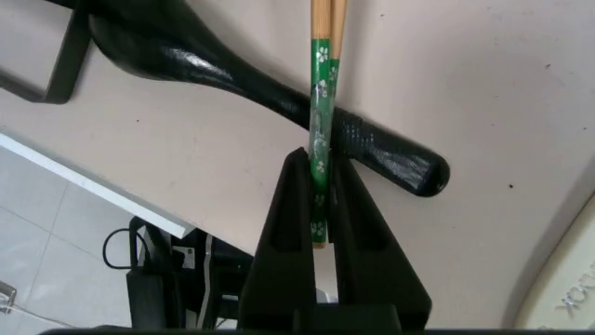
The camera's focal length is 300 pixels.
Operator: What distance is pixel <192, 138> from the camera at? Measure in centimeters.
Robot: Roughly 13.9 cm.
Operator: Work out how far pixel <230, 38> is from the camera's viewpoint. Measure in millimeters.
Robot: Close to 130 mm.
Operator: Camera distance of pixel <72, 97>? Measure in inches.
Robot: The depth is 5.7 in.
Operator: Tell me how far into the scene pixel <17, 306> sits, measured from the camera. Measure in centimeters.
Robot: Maybe 116.8 cm.
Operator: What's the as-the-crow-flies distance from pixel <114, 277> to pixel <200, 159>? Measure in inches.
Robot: Just about 46.5 in.
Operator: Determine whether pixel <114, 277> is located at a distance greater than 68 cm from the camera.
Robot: Yes.
